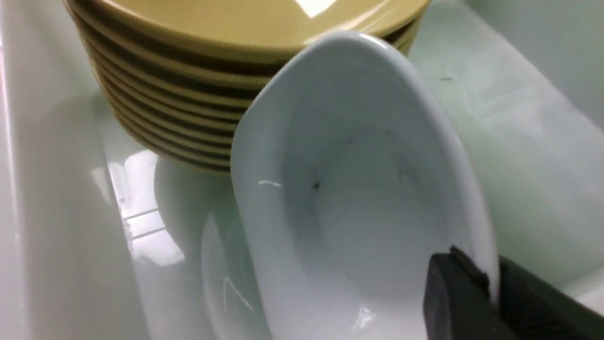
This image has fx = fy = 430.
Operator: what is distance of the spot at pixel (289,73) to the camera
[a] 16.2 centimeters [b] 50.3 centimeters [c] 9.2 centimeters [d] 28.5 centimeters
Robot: a
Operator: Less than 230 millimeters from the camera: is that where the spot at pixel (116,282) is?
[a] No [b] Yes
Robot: a
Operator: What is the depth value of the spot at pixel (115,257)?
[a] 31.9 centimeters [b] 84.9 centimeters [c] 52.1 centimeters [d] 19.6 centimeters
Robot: a
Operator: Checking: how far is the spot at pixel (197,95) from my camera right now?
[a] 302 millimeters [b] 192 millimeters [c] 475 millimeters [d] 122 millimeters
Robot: b
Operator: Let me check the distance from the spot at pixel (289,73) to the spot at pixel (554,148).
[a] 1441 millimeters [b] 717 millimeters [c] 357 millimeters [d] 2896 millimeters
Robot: c
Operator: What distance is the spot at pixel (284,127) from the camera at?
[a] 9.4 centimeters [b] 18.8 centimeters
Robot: b
